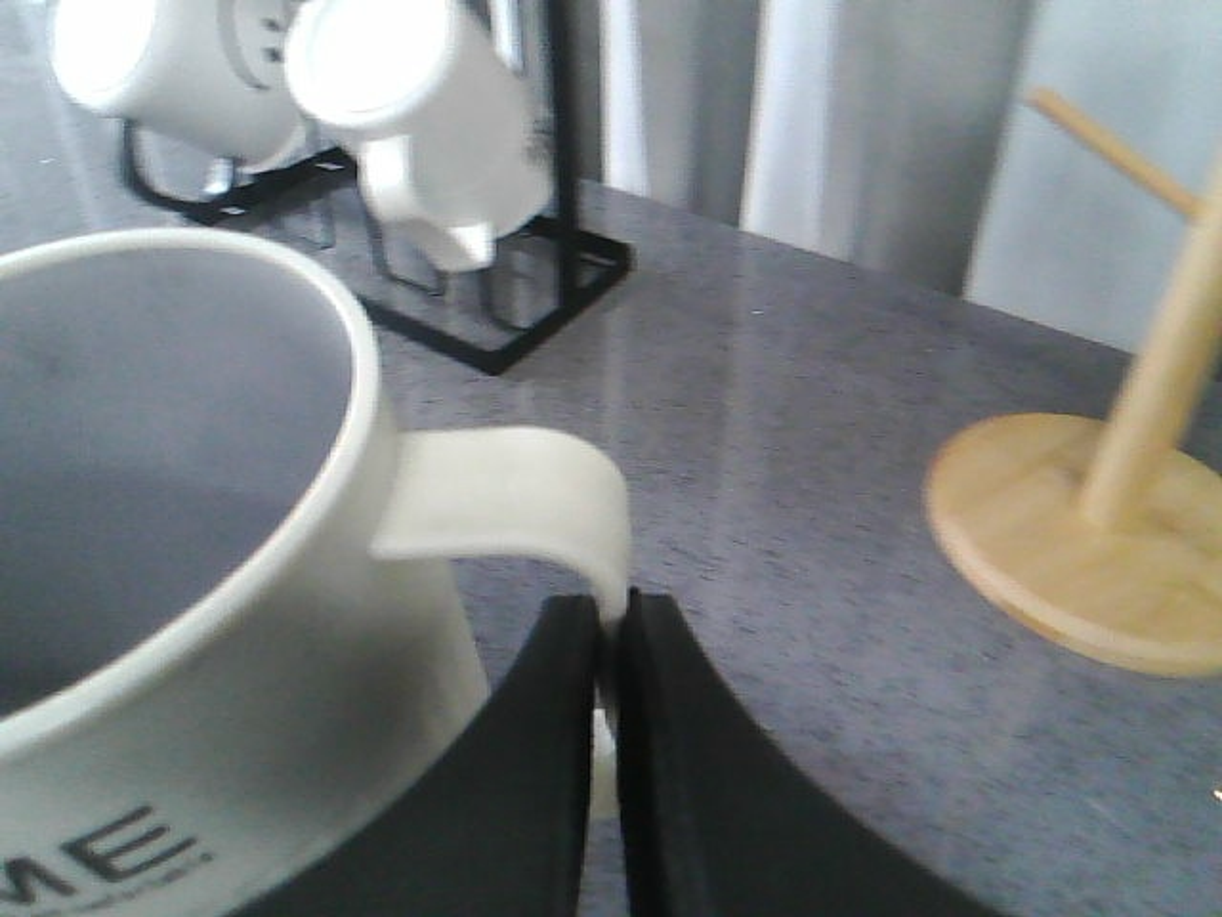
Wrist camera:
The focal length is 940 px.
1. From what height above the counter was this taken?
The camera is at 0.271 meters.
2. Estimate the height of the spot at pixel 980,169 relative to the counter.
Its height is 0.064 meters.
